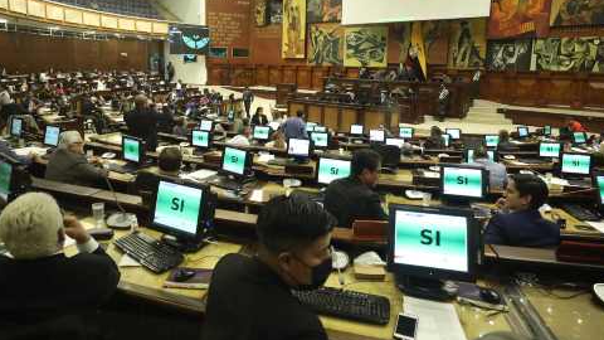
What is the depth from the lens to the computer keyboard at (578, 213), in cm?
393.0
